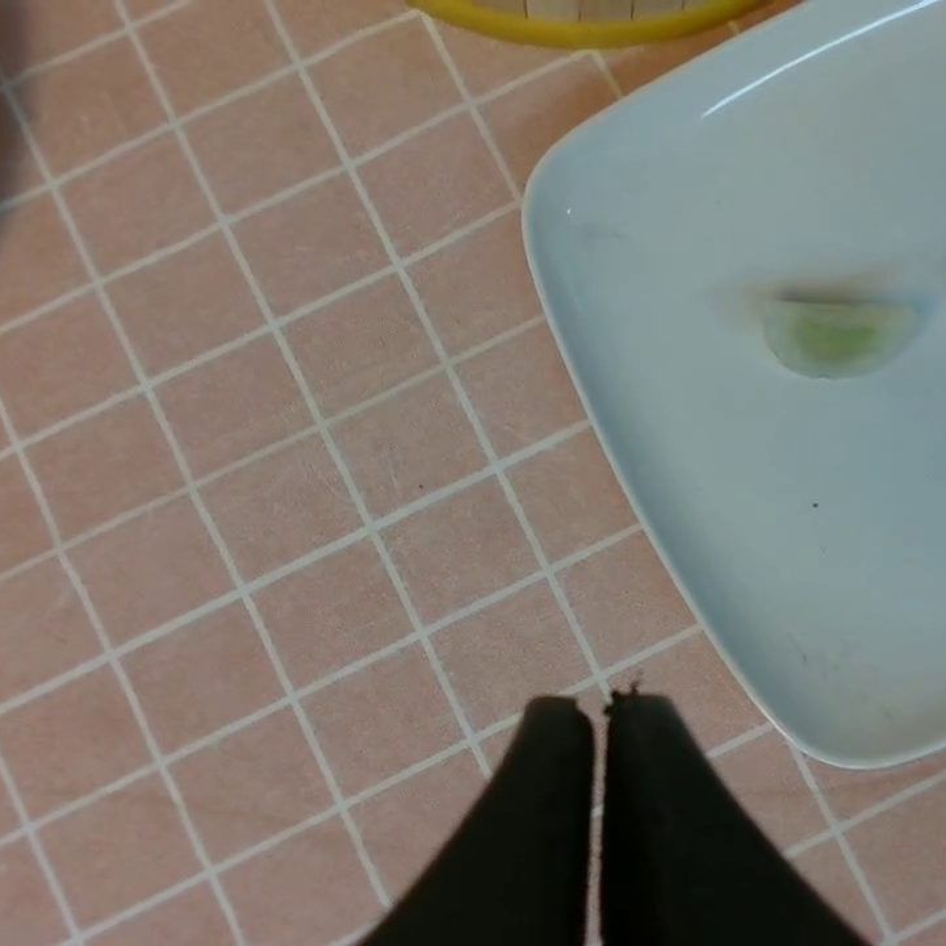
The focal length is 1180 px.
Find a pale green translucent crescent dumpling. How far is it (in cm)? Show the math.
Location: (832, 339)
Edge pixels: (766, 339), (909, 341)
Size in pixels = sqrt((909 - 766)^2 + (341 - 339)^2) = 143 px
True size: about 5.0 cm
Distance from the camera = focal length * true size / size in pixels = 1180 * 5.0 / 143 = 41.3 cm
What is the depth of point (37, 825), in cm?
39.4
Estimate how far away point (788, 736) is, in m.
0.374
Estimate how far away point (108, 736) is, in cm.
39.7
